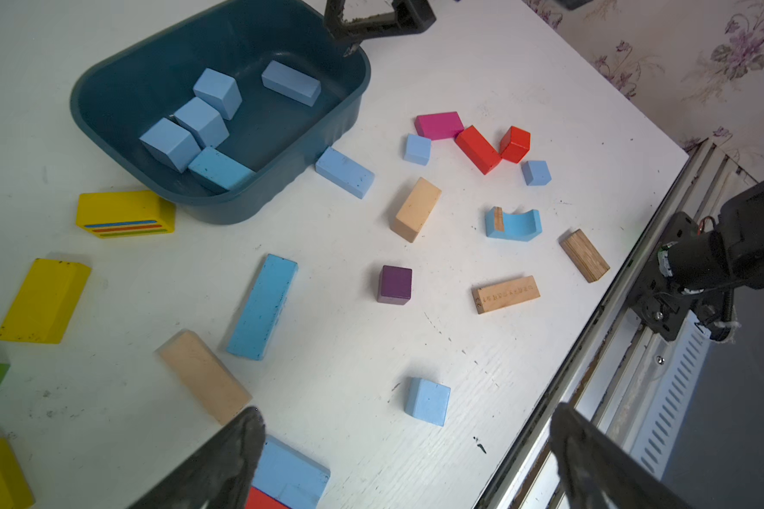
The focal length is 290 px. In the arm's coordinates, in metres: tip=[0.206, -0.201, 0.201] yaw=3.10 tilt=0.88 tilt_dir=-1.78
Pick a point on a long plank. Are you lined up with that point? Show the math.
Long plank: pixel (262, 306)
Where the gripper would land if it went straight down: (366, 397)
Gap right in the image ≈ -0.098 m
Gap up in the image ≈ 0.070 m
Image right, in the arm's axes = (cos(yaw), sin(yaw)) = (cos(3.10), sin(3.10)) = (-0.999, 0.042)
Image up, in the arm's axes = (-sin(yaw), cos(yaw)) = (-0.042, -0.999)
Move = gap right × image right + gap up × image up = -0.098 × (-0.999, 0.042) + 0.070 × (-0.042, -0.999) = (0.095, -0.074) m
Goal = tip + move = (0.206, -0.201) + (0.095, -0.074) = (0.301, -0.275) m
Length of the move = √(0.095² + (-0.074)²) = 0.120 m
Lined up (within 0.02 m)? 0.120 ≥ 0.02, so no
